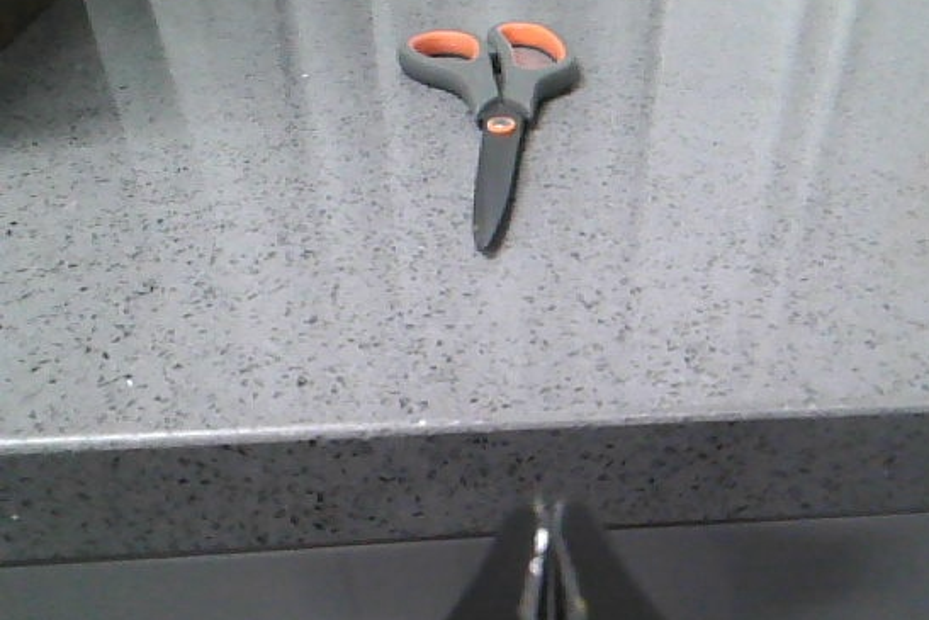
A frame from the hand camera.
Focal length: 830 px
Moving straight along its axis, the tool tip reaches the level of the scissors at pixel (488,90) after 26.1 cm.
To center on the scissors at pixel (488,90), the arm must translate left.
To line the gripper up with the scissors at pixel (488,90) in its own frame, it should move 2.2 cm left and 4.5 cm up.
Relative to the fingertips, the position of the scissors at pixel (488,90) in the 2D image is higher.
